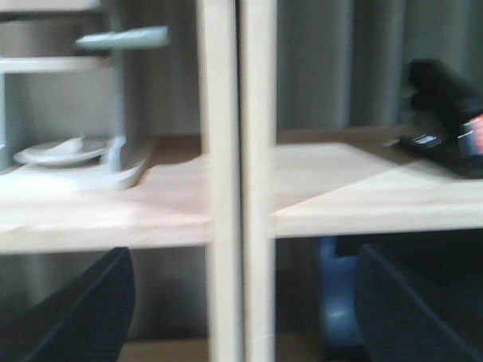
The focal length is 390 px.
Question: Closer to the jaws, the dish or is it the vertical wooden post?
Answer: Of the dish and the vertical wooden post, the one with less distance to the fingertips is the vertical wooden post.

Question: From the tips of the fingers, how far is it to the stapler?
Answer: Distance from the fingertips to the stapler: 11.7 inches.

